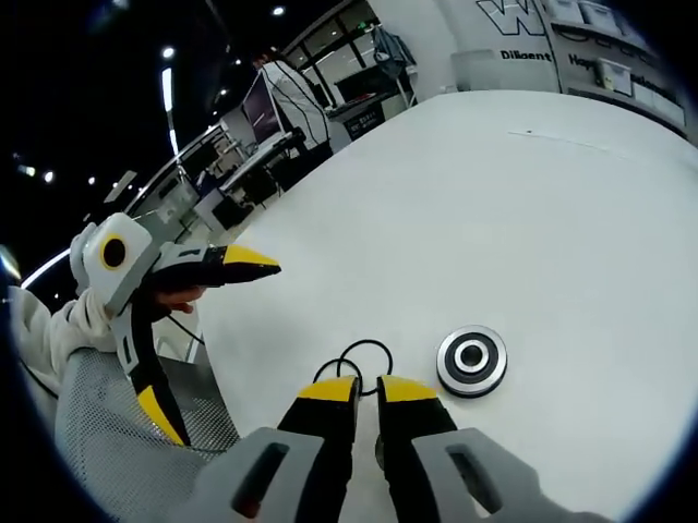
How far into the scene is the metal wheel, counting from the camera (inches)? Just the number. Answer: 4.3
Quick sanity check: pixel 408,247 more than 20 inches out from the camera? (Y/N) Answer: N
